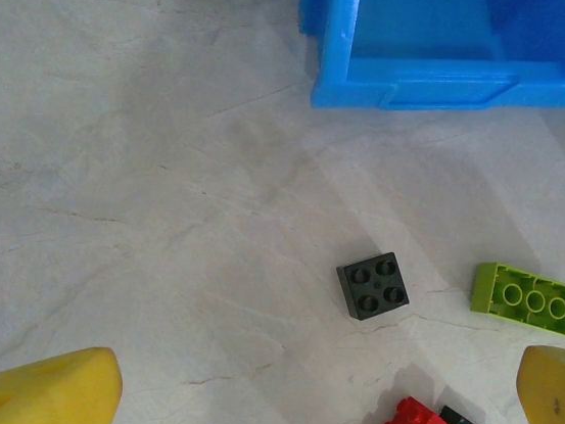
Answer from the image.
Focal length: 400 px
1. Which way would a fan aimed from the green brick @ (x=527, y=298) at the black cube @ (x=372, y=285) push the air, right or left as seen by the camera?
left
2. Which side of the black cube @ (x=372, y=285), right or left in the camera view, faces away from the green brick @ (x=527, y=298)?
left
